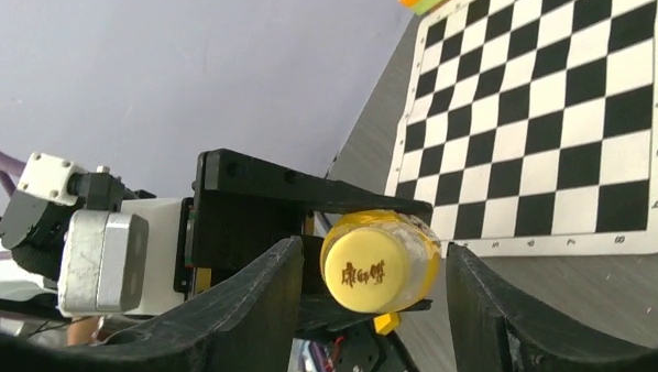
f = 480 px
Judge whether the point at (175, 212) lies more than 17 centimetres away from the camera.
yes
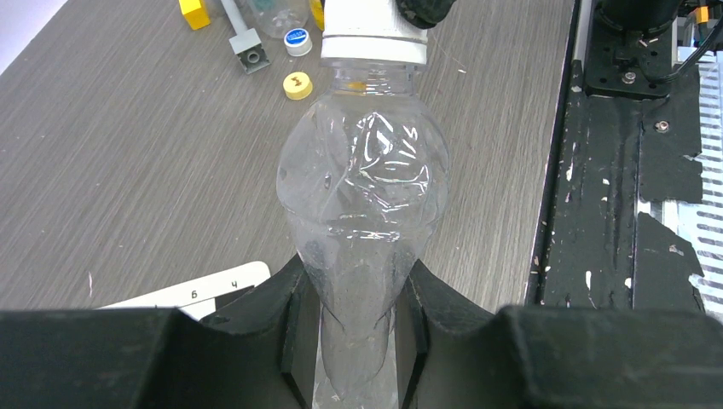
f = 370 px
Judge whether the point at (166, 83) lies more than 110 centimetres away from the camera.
no
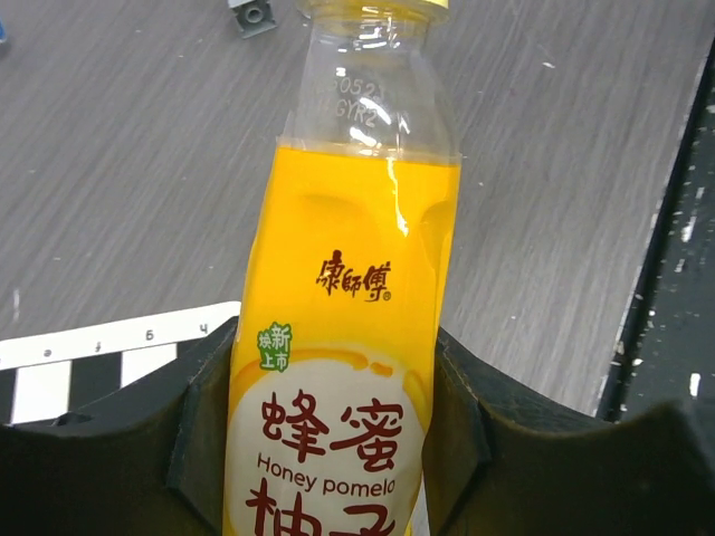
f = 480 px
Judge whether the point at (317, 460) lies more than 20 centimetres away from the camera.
no
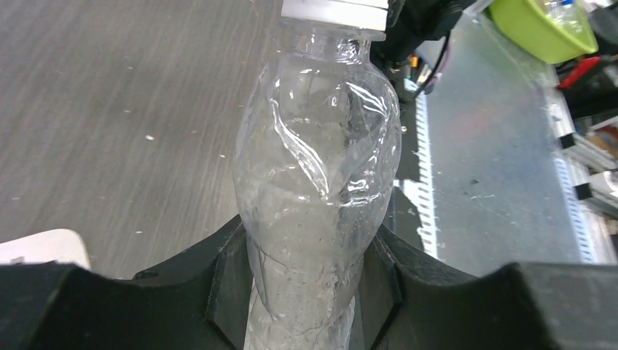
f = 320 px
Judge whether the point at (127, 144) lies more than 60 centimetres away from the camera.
no
